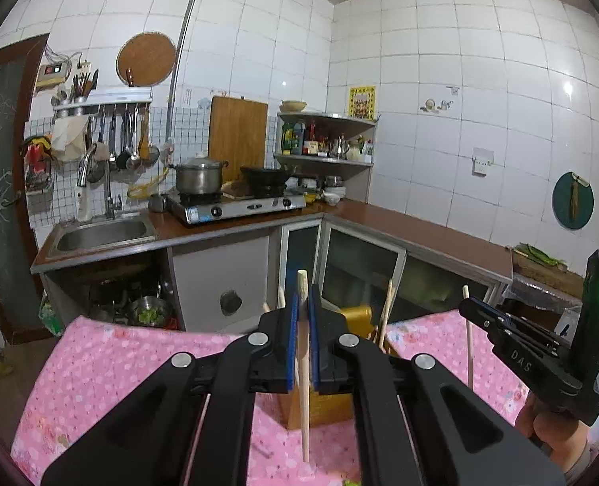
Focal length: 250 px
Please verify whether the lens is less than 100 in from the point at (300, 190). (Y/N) Y
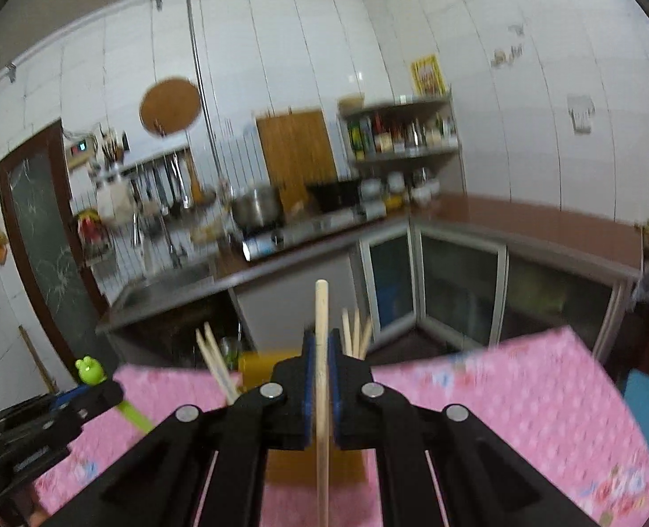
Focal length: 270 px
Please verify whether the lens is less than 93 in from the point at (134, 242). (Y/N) Y
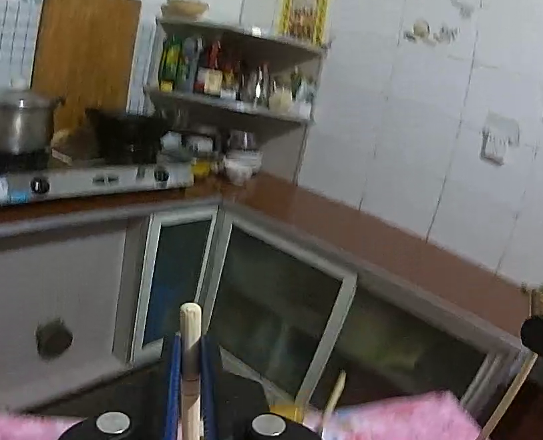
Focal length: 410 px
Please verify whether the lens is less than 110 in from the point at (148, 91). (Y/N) Y
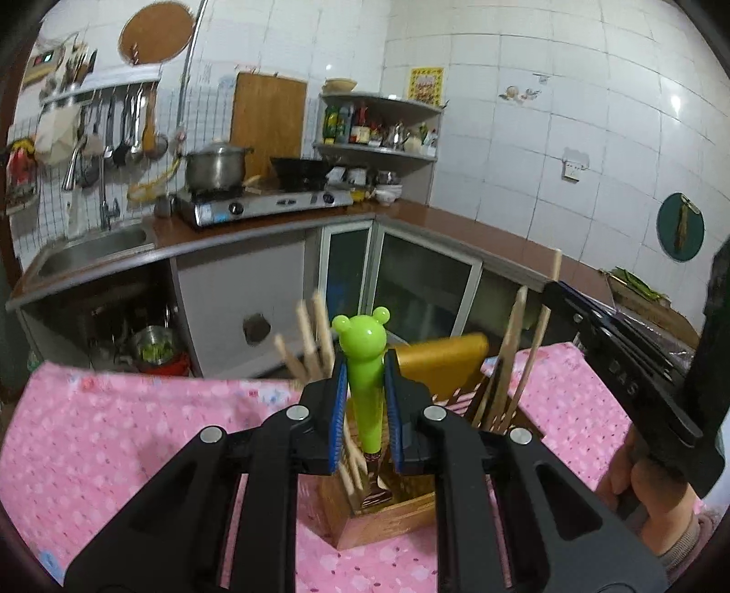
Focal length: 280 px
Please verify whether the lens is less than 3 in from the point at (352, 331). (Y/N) N
